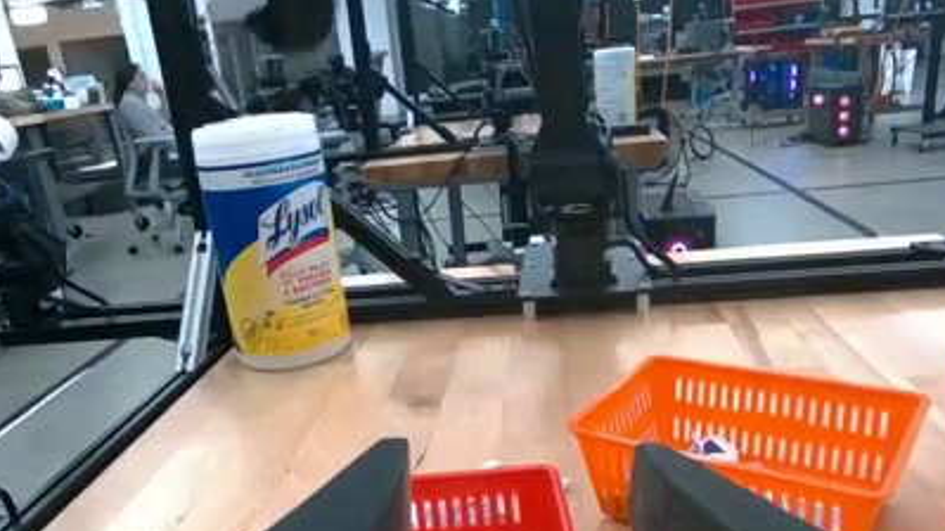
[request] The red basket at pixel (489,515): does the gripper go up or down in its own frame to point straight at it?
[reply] down
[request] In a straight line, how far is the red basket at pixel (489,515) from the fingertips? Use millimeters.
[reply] 273 mm
